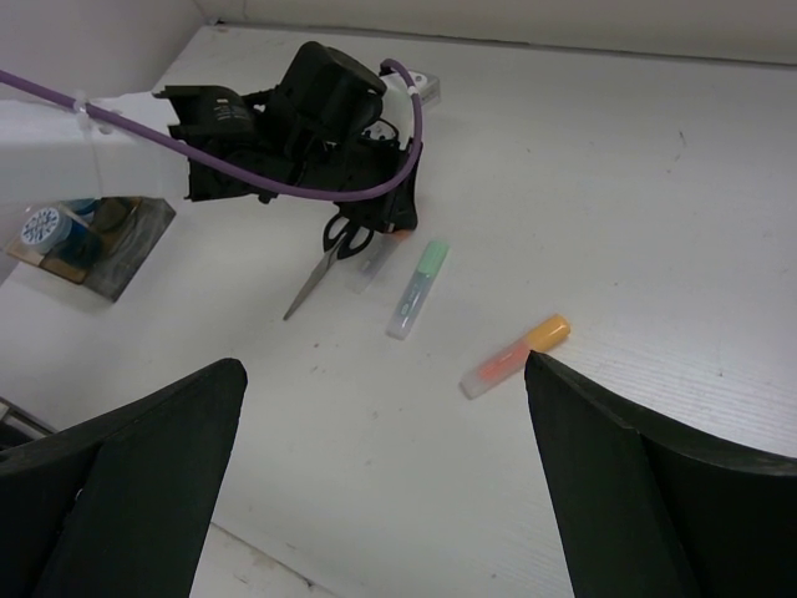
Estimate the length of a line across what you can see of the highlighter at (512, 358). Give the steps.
Physical size ~ 12.1 cm
Edge pixels: (463, 391), (567, 322)
Size in the image = sqrt((567 - 463)**2 + (391 - 322)**2) = 125 px
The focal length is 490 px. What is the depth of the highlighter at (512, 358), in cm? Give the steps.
Depth = focal length * physical size / size in the image = 490 * 12.1 / 125 = 47.4 cm
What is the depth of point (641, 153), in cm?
55.7
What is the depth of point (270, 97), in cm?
38.7
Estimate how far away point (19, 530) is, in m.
0.063
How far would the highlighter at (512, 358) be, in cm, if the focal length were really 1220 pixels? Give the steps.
Depth = focal length * physical size / size in the image = 1220 * 12.1 / 125 = 118.1 cm
